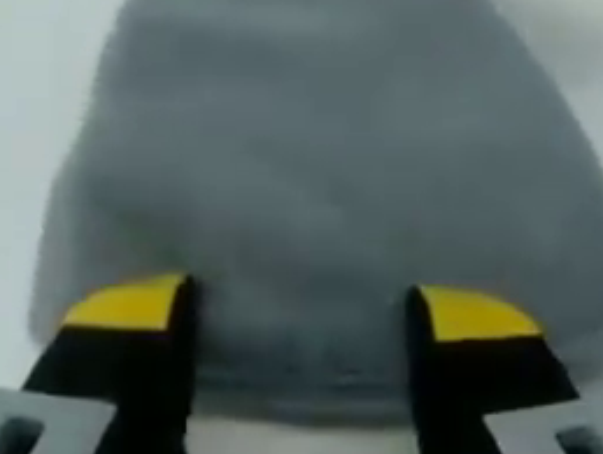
[INFO] lens-to-point at (352,57) distance: 7.4 inches
[INFO] range to the towel at pixel (320,145): 6.3 inches
[INFO] spatial distance the point at (189,82) to the point at (429,50): 4.0 inches
[INFO] which farther the point at (292,371) vs the point at (429,50): the point at (429,50)
[INFO] estimated depth of the point at (206,278): 5.1 inches
